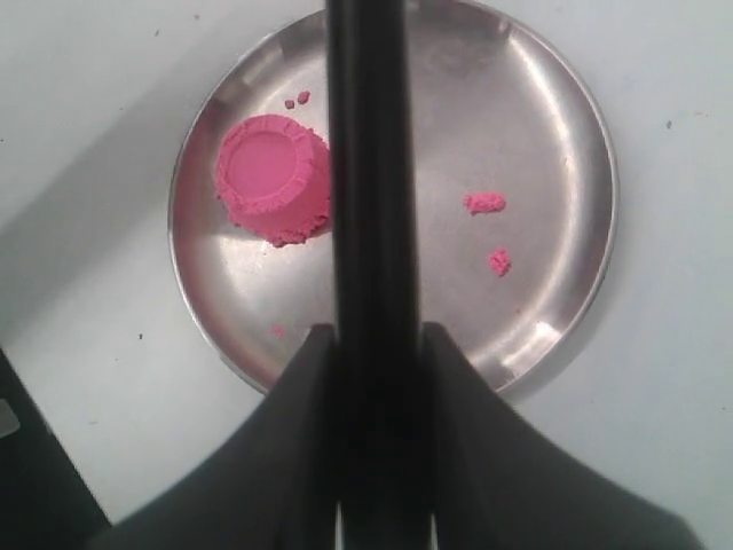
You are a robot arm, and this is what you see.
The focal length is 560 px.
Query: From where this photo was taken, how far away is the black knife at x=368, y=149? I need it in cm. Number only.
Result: 10.7
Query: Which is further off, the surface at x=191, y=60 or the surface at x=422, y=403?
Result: surface at x=191, y=60
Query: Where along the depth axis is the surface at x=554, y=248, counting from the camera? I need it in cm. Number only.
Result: 31.7
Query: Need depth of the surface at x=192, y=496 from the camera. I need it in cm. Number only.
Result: 6.6
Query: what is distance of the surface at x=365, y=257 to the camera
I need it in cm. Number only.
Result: 10.6
